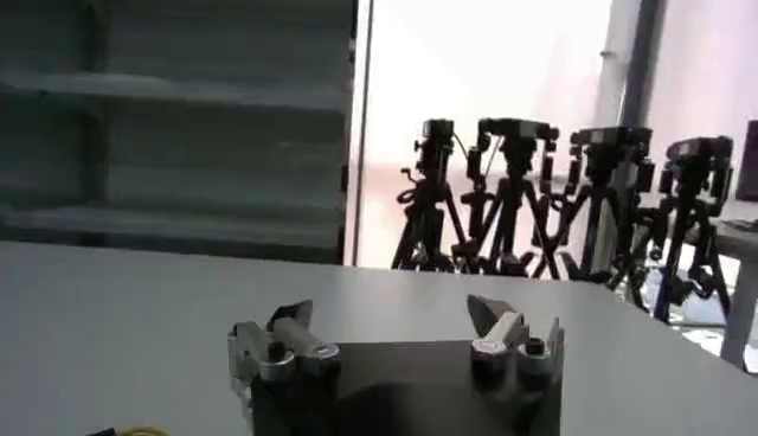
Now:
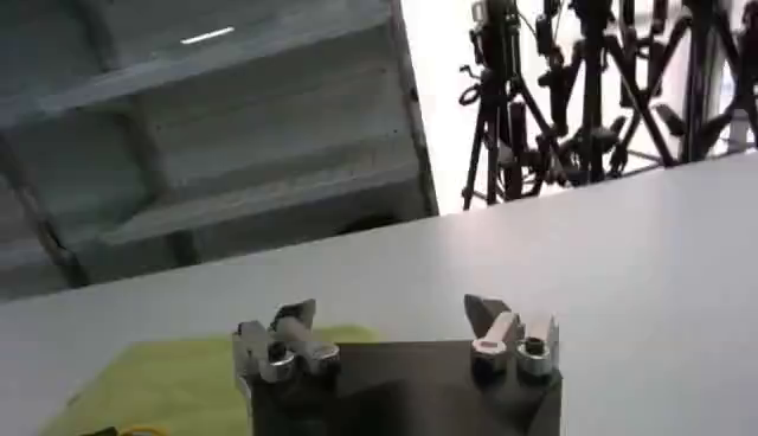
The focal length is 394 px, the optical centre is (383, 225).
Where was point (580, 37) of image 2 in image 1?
[505, 175]
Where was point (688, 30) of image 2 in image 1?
[589, 196]
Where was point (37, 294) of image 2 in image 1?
out of view
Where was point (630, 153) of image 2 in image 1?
hidden
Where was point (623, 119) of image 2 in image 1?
[532, 254]
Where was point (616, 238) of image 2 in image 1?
[432, 306]
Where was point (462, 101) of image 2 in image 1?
[400, 199]
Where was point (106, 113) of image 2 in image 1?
[71, 108]
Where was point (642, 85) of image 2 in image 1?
[551, 232]
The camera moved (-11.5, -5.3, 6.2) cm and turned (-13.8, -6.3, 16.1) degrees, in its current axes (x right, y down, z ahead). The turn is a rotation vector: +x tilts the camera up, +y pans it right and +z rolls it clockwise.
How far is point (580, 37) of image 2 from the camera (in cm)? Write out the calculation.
Match in image 1: (505, 175)
Lens distortion: small
Without the rotation = (505, 175) rotated by (13.8, 6.3, -16.1) degrees = (530, 27)
Shift in x = 530 - 580 = -50 px
Pixels from centre = 530 - 383 = 147 px
Depth = (focal length * move right - pixels from centre * move ahead) / shift = (394 * (-11.5) - 147 * 6.2) / (-50) = (-4531 - 911.4) / (-50) = -5442.4 / (-50) = 108.8 cm
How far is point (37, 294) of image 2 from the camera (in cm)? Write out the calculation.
Match in image 1: out of view, so can't triangulate
Depth: about 154.6 cm
